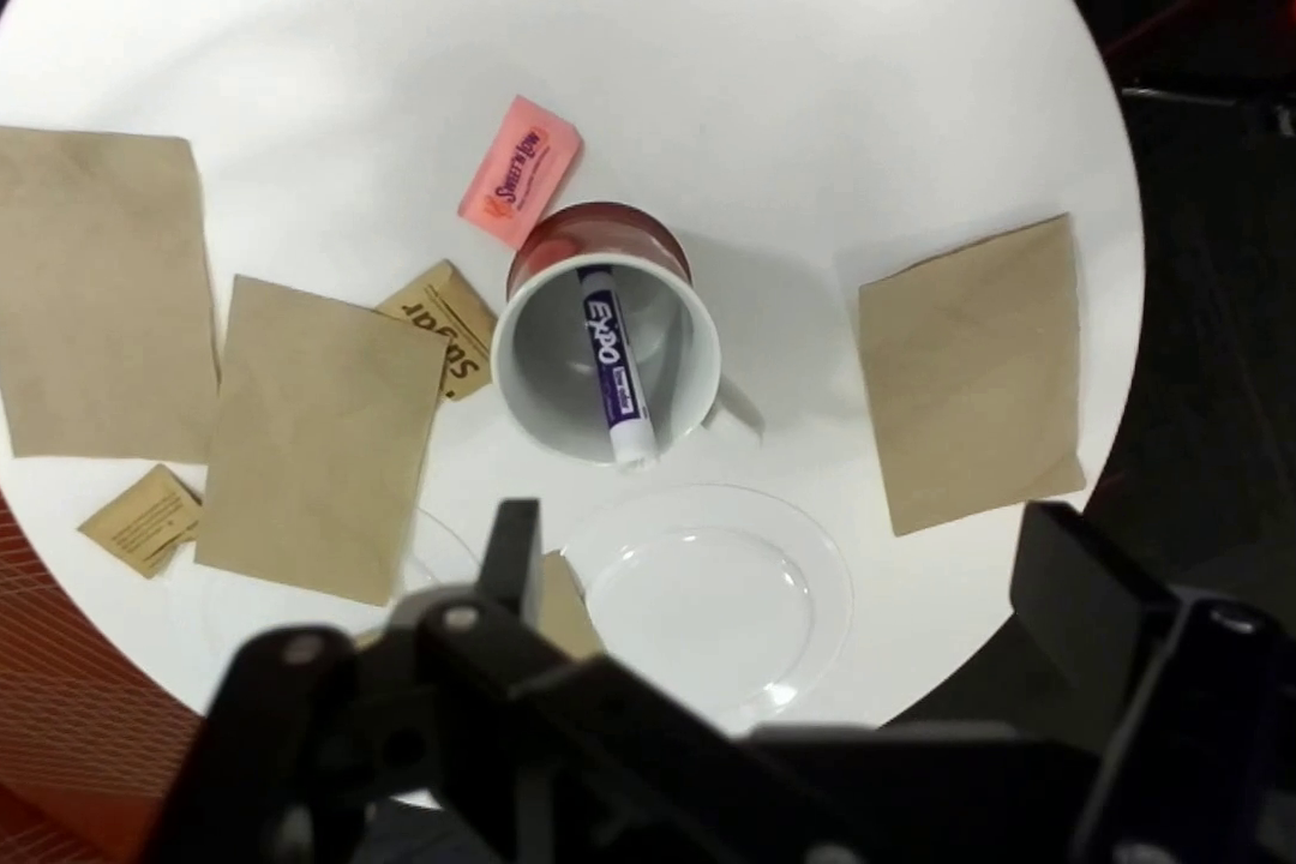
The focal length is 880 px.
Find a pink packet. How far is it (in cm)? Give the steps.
Location: (519, 173)
Opposite edges: (486, 232), (553, 114)
Span in the image = sqrt((553 - 486)^2 + (232 - 114)^2) = 136 px
Real span ≈ 6.1 cm
Distance from the camera = focal length * real span / span in the image = 880 * 6.1 / 136 = 39.5 cm
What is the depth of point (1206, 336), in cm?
124.5
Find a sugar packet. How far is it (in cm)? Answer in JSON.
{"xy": [448, 330], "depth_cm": 43.4}
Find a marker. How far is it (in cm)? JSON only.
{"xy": [609, 347], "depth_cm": 37.3}
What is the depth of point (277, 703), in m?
0.10
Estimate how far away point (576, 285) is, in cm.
41.6
